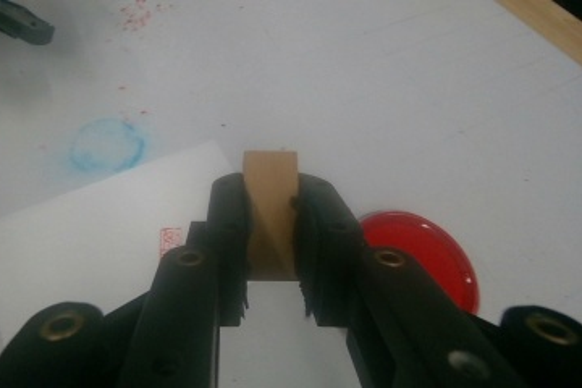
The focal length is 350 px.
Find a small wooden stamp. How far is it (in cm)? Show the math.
Pixel: (270, 210)
Edges: (270, 151), (270, 280)
Span in the image = 280 - 151 = 129 px
Actual span ≈ 3.5 cm
Depth = focal length * actual span / span in the image = 350 * 3.5 / 129 = 9.5 cm
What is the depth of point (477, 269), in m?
0.210
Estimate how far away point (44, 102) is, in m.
0.249
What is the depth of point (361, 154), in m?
0.244
